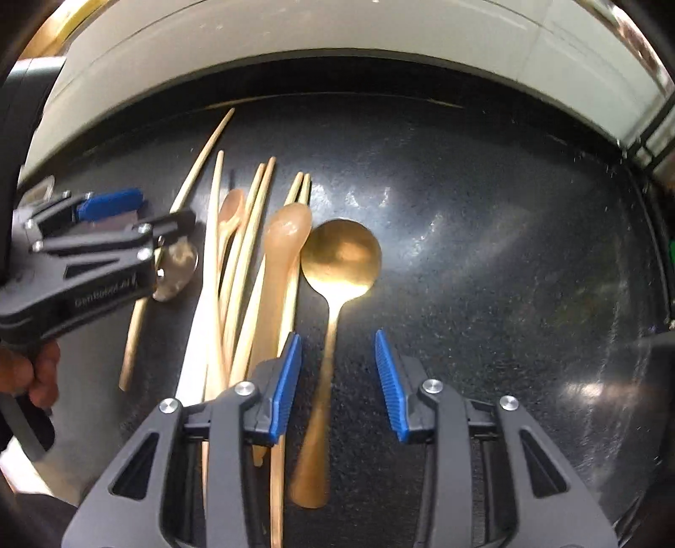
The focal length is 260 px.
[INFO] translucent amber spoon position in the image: <287, 237>
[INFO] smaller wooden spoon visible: Yes.
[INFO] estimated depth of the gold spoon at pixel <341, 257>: 134mm.
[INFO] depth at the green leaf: Not found.
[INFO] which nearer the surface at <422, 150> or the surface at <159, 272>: The surface at <159, 272>.
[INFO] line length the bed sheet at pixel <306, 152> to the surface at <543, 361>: Bed sheet not found.
